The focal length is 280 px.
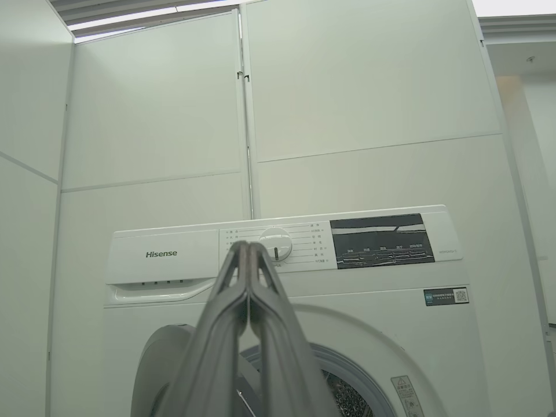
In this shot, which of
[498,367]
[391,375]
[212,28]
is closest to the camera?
[391,375]

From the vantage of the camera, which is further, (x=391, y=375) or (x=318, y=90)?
(x=318, y=90)

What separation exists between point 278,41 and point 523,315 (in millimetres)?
1243

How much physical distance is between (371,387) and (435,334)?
11.8 centimetres

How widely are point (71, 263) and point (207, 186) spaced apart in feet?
1.883

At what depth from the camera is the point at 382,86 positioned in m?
1.006

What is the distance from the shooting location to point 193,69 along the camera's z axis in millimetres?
1062

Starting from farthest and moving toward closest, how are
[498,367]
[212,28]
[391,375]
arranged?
[212,28]
[498,367]
[391,375]

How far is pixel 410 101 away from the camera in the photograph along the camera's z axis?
0.992 m

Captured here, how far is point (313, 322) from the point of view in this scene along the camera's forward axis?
0.415 meters

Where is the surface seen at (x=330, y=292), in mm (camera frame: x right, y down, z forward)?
(76, 125, 412)

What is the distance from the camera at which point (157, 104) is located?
1.041 metres

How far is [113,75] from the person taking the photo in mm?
1077

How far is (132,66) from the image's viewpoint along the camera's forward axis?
3.544ft

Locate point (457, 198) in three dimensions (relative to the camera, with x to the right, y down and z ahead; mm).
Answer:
(581, -29, 956)

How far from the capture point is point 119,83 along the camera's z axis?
106.9 centimetres

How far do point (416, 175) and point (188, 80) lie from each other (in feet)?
2.895

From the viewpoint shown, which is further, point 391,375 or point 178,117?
point 178,117

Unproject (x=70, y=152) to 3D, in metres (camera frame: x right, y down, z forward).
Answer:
(-0.808, -0.222, 1.022)

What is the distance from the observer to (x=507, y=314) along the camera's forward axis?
3.008ft

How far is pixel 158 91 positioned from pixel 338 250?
0.974 metres

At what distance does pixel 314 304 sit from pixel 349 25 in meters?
1.049
